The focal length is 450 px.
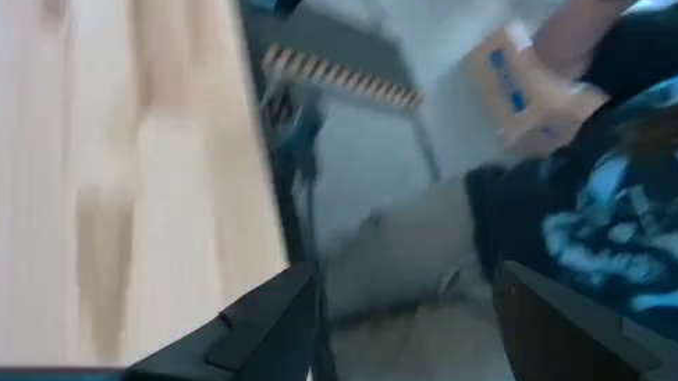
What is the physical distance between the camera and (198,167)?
0.323 meters

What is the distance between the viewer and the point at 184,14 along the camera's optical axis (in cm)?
38.6

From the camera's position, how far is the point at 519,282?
0.090 metres

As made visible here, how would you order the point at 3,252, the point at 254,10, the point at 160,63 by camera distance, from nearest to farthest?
the point at 3,252 < the point at 160,63 < the point at 254,10

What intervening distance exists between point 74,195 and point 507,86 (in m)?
2.712

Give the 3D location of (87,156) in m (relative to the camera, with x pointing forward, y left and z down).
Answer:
(0.281, 0.150, -0.020)

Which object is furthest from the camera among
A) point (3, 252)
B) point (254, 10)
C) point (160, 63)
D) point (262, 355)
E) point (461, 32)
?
point (461, 32)

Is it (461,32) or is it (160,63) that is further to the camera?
(461,32)

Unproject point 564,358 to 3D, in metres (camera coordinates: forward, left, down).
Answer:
(0.074, -0.039, 0.029)

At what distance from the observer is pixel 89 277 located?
0.821 ft

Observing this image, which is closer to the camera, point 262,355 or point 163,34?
point 262,355

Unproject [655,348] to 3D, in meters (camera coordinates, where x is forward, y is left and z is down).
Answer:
(0.062, -0.047, 0.023)

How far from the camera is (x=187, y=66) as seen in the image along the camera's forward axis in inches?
14.23

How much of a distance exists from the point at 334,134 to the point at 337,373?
51.52 inches

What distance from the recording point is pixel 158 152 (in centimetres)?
31.1

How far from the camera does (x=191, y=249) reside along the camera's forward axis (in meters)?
0.292

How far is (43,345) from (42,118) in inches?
5.17

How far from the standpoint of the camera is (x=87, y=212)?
266mm

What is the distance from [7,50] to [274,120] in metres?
0.171

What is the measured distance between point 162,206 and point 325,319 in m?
0.135

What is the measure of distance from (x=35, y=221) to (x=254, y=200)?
133 mm

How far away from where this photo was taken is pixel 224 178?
33.2 cm

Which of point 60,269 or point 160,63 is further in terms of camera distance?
point 160,63
